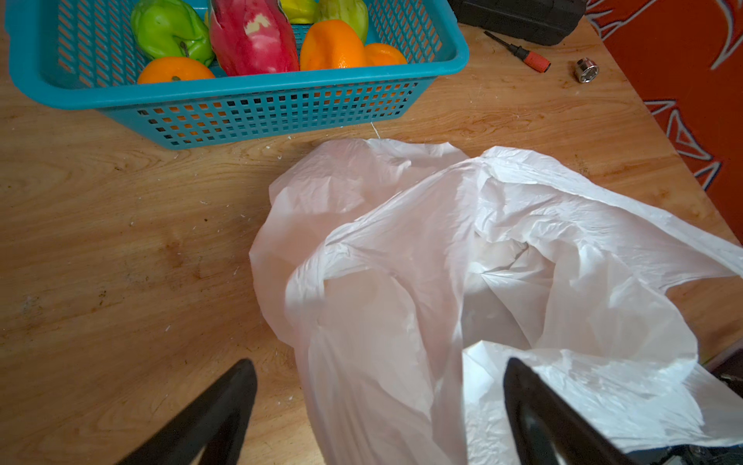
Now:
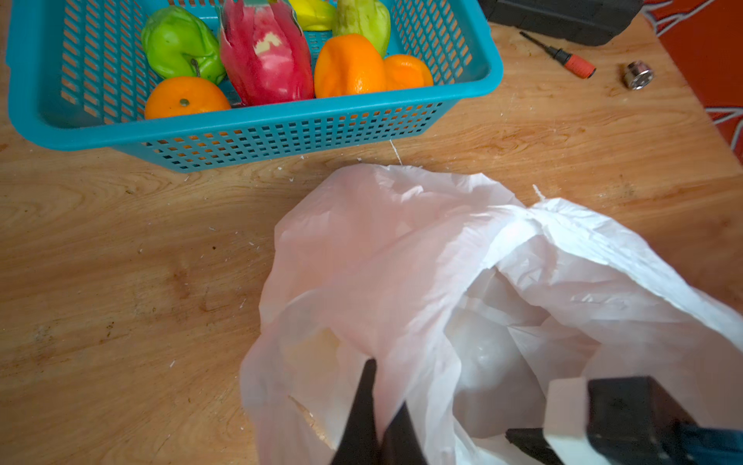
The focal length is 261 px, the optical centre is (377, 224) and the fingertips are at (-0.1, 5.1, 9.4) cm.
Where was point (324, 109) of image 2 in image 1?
[312, 80]
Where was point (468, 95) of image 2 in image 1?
[439, 73]
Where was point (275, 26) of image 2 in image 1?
[264, 8]
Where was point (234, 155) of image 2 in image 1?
[225, 132]
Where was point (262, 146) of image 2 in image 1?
[252, 122]
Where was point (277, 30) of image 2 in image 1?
[266, 12]
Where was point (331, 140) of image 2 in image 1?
[317, 119]
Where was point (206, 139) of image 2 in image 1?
[200, 110]
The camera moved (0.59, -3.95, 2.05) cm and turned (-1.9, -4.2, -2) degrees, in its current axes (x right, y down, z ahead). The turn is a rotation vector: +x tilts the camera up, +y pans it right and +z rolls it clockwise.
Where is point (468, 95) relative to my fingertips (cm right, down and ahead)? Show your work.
Same point in image 1: (439, 73)
Lens distortion: small, but non-square pixels can throw off triangulation
Estimated depth ≈ 22.0 cm
Right of the camera ≈ 7.7 cm
Down from the camera ≈ -10.1 cm
From the fingertips = (right, down, depth) - fingertips = (7.7, -10.1, 22.0) - (-0.1, 5.1, 9.4) = (7.8, -15.2, 12.6) cm
Would the fingertips close on that exact spot? no
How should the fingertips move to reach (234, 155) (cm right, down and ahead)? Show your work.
Same point in image 1: (225, 132)
Lens distortion: small
With the camera's turn undone = (225, 132) rotated by (1.9, 4.2, 2) degrees = (251, 121)
Parallax in y = 121 - 155 = -34 px
Pixels from centre = 121 - 224 = -103 px
Depth = (focal length * move down - pixels from centre * move ahead) / parallax = (261 * (-3.95) - (-103) * 2.05) / (-34) = (-1030.95 - (-211.15)) / (-34) = -819.8 / (-34) = 24.1 cm
Right of the camera ≈ -13.2 cm
Down from the camera ≈ -5.9 cm
From the fingertips = (right, down, depth) - fingertips = (-13.2, -5.9, 24.1) - (-0.1, 5.1, 9.4) = (-13.1, -11.0, 14.7) cm
Would the fingertips close on that exact spot? no
